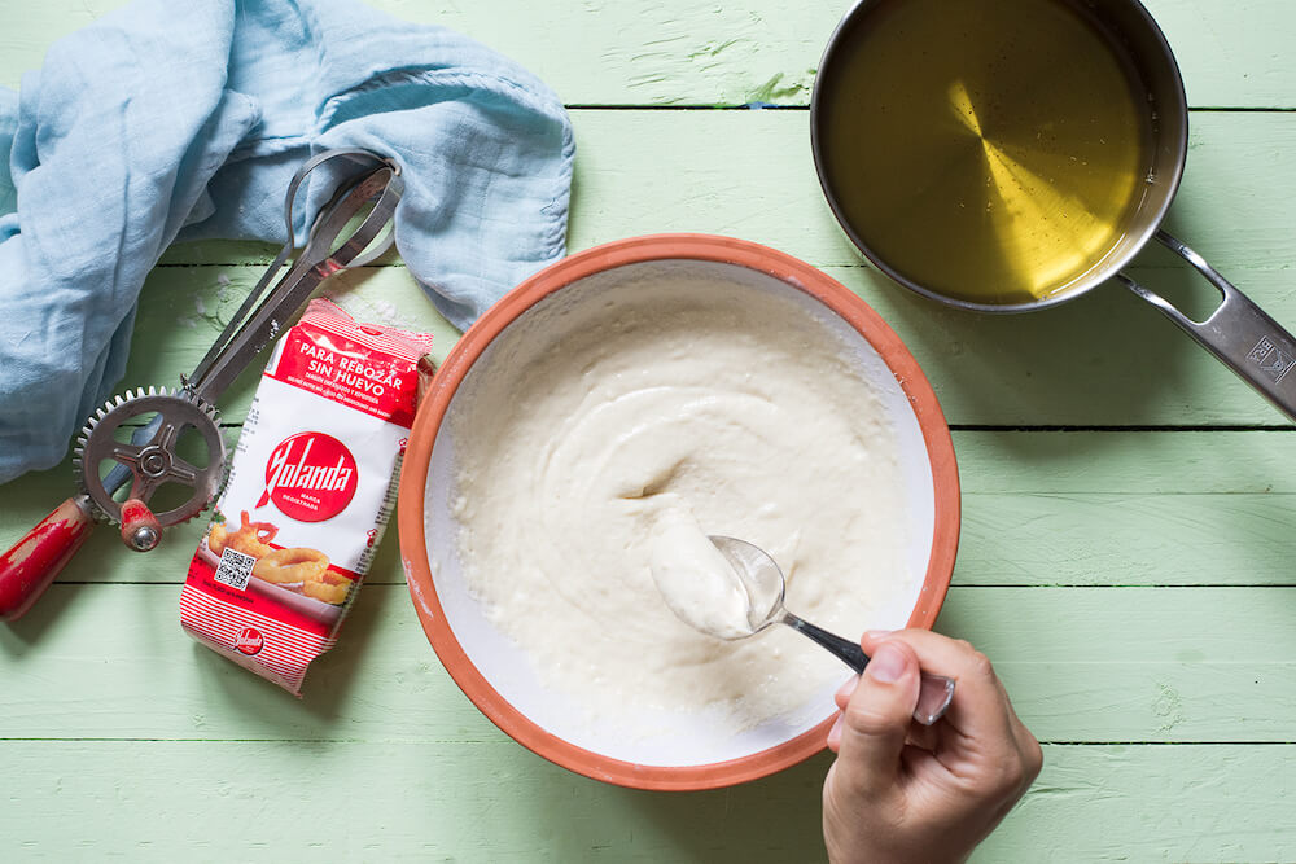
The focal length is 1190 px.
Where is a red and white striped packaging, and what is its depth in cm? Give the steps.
Location: (305, 494)
Endpoints: (243, 665), (367, 327)
Span in pixels = √((367 − 243)² + (665 − 327)²) = 360 px
Actual span ≈ 18.1 cm
Depth = focal length × actual span / span in pixels = 1190 × 18.1 / 360 = 59.8 cm
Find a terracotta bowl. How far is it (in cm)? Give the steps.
Location: (507, 662)
Endpoints: (480, 705), (868, 308)
Span in pixels = √((868 − 480)² + (705 − 308)²) = 555 px
Actual span ≈ 25.8 cm
Depth = focal length × actual span / span in pixels = 1190 × 25.8 / 555 = 55.3 cm
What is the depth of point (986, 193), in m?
0.601
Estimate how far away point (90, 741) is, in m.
0.645
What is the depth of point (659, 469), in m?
0.607
